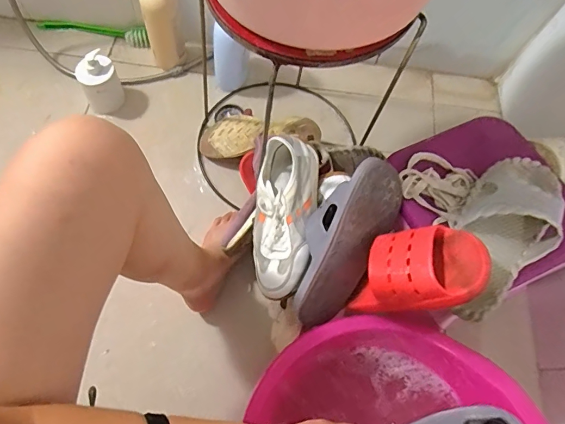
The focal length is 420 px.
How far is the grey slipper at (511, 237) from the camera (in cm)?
53.2
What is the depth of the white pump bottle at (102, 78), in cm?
92.3
